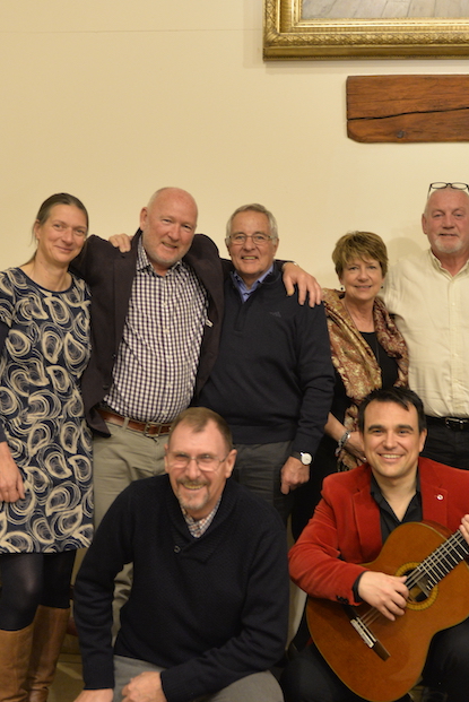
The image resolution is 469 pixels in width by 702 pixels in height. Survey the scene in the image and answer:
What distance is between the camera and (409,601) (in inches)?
94.0

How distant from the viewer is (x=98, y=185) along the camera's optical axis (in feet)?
12.1

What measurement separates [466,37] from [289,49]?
2.22 feet

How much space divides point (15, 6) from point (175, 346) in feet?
5.99

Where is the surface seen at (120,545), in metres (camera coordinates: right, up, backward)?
(-0.28, -0.47, -2.38)

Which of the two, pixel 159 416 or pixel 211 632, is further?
pixel 159 416

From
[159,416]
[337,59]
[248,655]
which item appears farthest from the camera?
[337,59]

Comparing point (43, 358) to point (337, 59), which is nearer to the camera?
point (43, 358)

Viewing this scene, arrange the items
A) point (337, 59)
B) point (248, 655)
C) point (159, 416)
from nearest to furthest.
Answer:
1. point (248, 655)
2. point (159, 416)
3. point (337, 59)

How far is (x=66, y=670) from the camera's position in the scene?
137 inches

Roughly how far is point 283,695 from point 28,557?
0.77m

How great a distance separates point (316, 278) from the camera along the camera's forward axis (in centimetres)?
358

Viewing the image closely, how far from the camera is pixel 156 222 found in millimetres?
2795

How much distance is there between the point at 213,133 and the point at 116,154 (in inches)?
15.5

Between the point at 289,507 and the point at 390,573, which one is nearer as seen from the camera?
the point at 390,573

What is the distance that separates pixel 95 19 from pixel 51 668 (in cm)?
243

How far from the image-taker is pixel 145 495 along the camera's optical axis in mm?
2387

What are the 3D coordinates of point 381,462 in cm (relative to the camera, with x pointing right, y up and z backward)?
(38, -29, -246)

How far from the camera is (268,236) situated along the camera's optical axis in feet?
9.66

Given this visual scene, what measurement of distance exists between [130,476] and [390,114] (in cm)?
171

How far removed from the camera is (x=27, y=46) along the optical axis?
12.3 ft

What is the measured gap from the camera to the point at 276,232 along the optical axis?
9.82 ft

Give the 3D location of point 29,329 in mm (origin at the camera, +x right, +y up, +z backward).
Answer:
(-573, 64, -2655)
